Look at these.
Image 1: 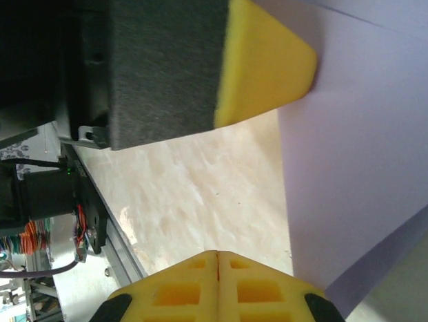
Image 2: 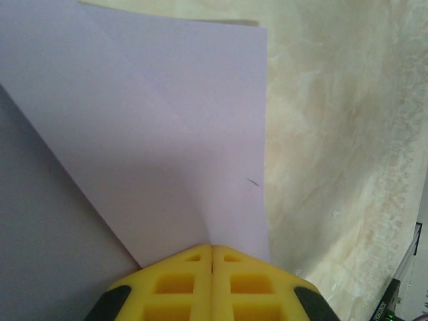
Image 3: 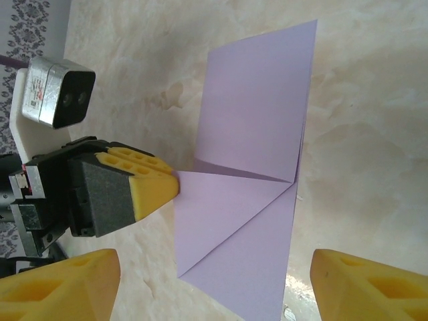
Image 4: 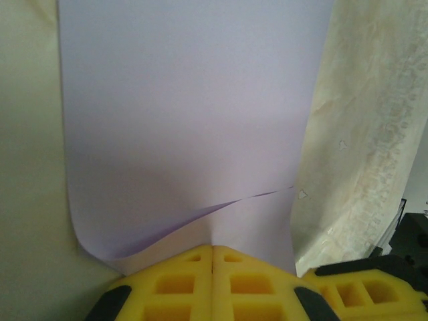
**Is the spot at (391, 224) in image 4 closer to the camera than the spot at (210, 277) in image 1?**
No

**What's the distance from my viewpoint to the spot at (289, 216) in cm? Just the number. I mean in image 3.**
15.9

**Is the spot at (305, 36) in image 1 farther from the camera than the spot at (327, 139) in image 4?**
No

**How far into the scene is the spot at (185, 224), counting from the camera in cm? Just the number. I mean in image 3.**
21.9

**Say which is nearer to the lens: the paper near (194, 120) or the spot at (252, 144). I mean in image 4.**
paper near (194, 120)

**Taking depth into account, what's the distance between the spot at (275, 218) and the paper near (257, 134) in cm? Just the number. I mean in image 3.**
5.8

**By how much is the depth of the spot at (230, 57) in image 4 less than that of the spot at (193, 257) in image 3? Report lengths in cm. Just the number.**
14.3

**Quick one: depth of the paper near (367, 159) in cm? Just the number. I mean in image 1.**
8.4

